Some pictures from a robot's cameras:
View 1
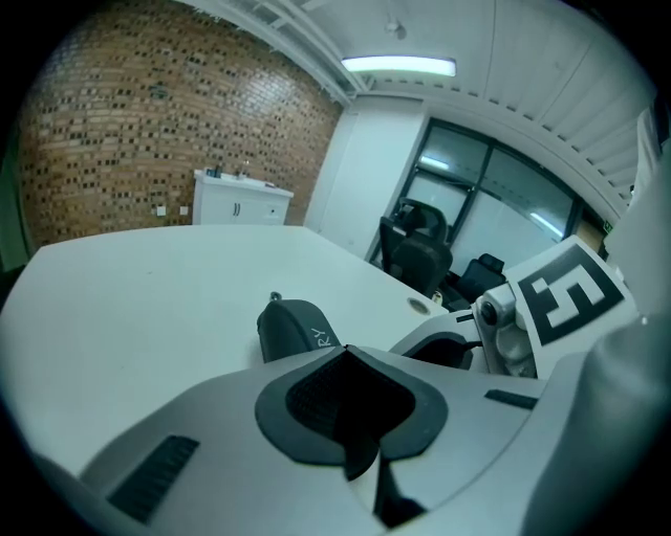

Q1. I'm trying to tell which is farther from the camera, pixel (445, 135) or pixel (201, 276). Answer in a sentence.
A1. Pixel (445, 135) is the farther one.

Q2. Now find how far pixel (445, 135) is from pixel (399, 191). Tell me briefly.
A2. About 42.9 inches apart.

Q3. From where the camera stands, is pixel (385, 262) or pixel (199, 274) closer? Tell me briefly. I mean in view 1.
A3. Pixel (199, 274), I think.

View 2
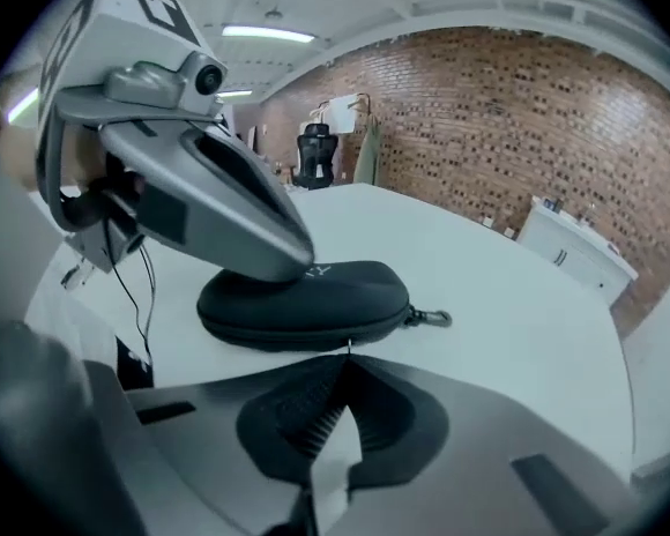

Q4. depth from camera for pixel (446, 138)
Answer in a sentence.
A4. Pixel (446, 138) sits about 52.7 inches away.

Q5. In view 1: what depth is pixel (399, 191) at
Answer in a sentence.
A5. The depth is 78.5 inches.

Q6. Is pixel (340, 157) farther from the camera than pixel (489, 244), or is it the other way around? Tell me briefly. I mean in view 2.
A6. Pixel (340, 157).

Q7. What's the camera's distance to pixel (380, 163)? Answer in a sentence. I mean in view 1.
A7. The depth is 73.0 inches.

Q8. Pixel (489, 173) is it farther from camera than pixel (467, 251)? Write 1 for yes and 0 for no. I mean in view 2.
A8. 1

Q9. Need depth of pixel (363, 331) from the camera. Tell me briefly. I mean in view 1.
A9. 9.0 inches or so.

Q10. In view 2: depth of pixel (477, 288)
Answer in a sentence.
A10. It's about 7.5 inches away.

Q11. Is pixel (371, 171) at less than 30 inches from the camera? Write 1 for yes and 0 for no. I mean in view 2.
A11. 0

